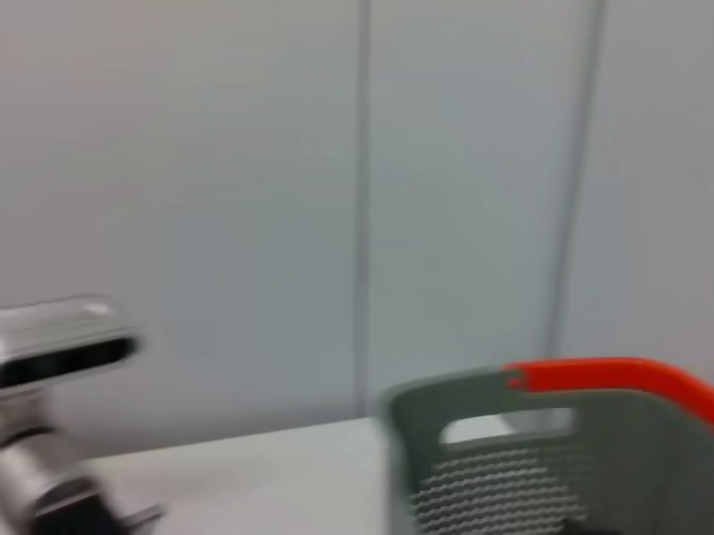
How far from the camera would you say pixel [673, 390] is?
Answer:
~52.9 centimeters
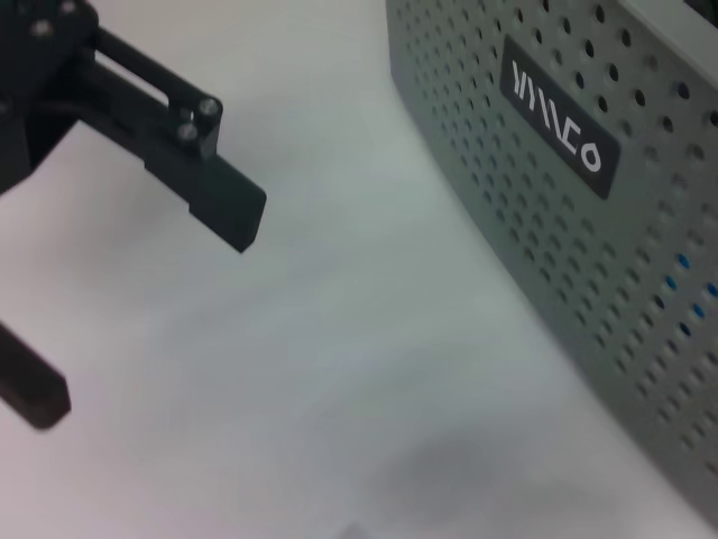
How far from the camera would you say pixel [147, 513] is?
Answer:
~24.5 centimeters
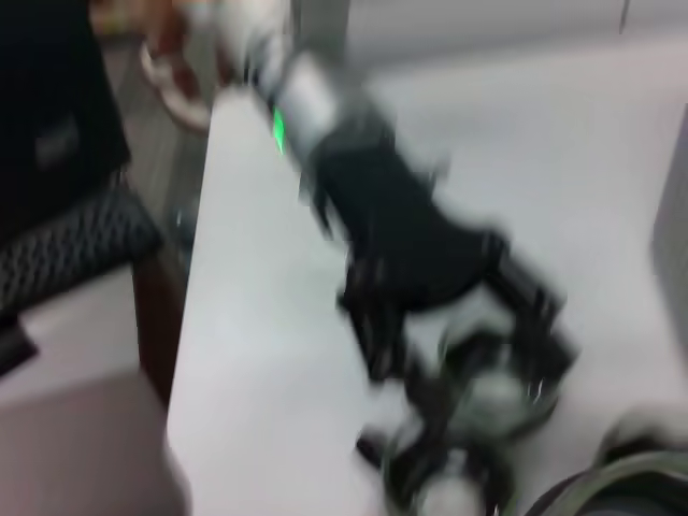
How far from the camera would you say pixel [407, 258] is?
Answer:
~29.2 centimeters
